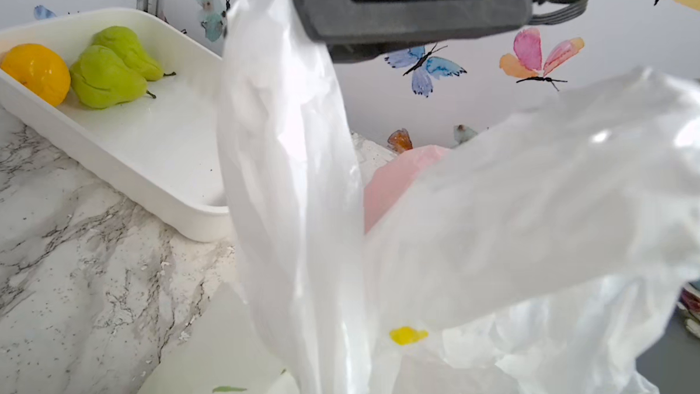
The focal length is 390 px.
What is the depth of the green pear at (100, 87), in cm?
47.2
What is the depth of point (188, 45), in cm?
59.2
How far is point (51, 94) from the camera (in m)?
0.450
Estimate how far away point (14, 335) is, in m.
0.321
